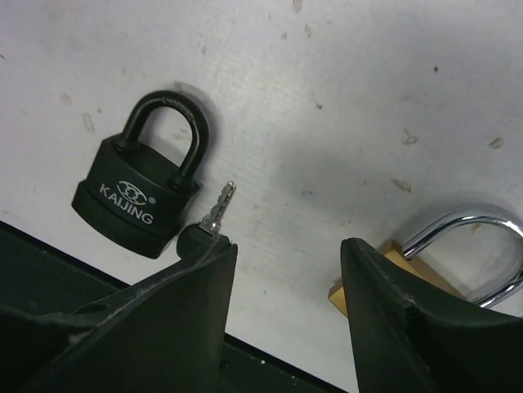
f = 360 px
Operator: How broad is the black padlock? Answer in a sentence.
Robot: To grasp the black padlock, the gripper must open about 52 millimetres.
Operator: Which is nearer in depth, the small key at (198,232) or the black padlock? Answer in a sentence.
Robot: Looking at the small key at (198,232) and the black padlock, the camera sits closer to the black padlock.
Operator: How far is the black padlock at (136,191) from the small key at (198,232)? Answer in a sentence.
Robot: In the real scene, the black padlock at (136,191) and the small key at (198,232) are separated by 45 millimetres, point to point.
